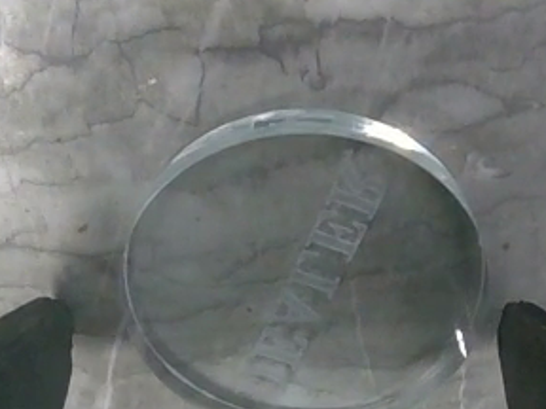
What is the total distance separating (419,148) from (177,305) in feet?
0.174

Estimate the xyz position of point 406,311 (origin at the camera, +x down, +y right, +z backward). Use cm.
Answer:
(2.0, 2.5, -15.2)

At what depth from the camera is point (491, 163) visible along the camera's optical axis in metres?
0.137

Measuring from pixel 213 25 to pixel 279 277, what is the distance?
0.155 feet

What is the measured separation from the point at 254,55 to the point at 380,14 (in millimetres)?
20

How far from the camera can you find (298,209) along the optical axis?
0.466 ft

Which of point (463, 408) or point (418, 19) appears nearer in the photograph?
point (418, 19)

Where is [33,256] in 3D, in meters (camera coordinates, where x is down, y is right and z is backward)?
(0.009, -0.043, -0.148)

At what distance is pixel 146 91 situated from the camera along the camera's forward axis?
0.435ft

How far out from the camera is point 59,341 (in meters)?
0.144

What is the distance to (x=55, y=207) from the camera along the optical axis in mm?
144

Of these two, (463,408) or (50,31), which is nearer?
(50,31)

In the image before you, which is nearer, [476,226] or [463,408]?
[476,226]

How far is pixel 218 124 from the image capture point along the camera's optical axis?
135mm

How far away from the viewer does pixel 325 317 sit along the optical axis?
6.02 inches

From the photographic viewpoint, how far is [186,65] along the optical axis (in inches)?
5.12

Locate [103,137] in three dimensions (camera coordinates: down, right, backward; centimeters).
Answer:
(-1.1, -2.8, -13.7)

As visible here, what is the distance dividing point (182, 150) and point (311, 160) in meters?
0.021

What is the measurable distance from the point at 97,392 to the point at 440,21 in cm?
9.7

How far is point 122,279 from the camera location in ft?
0.493
